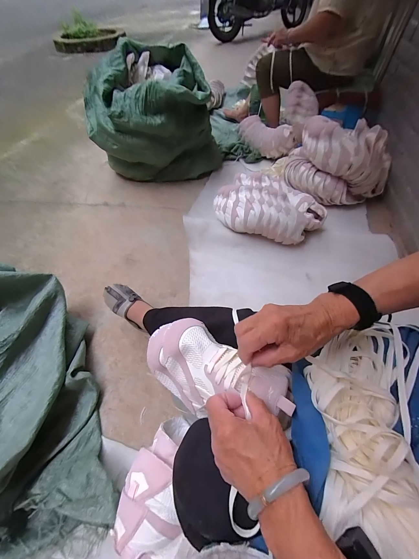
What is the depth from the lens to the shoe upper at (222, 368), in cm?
37.6
